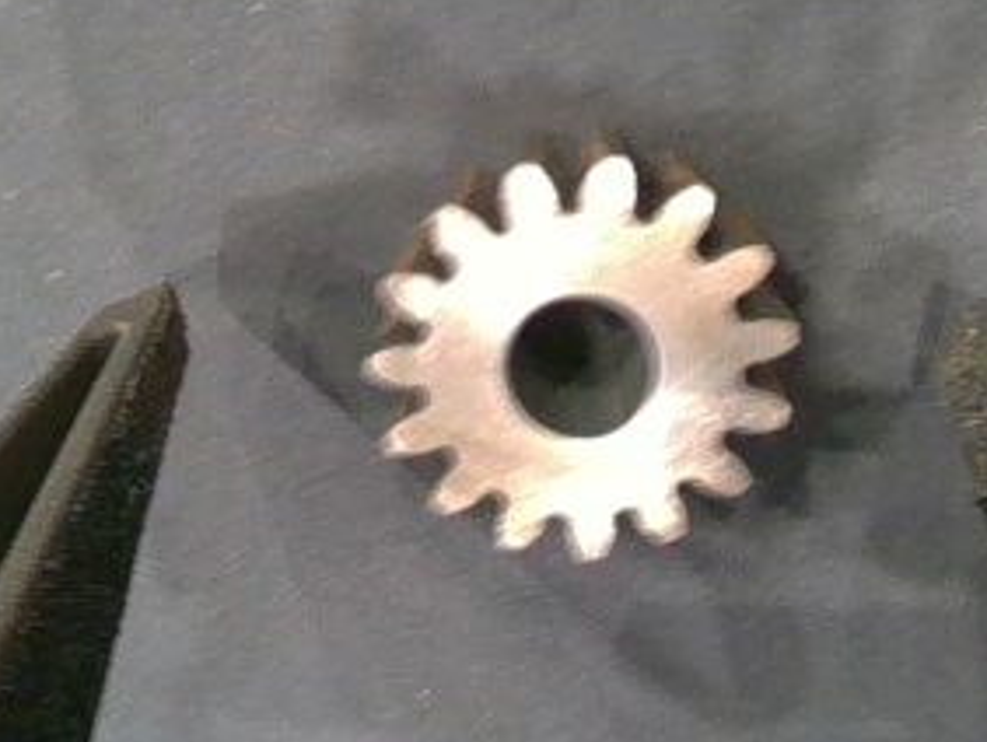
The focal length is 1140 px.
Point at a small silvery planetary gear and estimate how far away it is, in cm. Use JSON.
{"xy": [582, 355], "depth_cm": 12.4}
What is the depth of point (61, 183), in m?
0.14
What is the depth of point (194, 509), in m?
0.15
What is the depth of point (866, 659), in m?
0.15
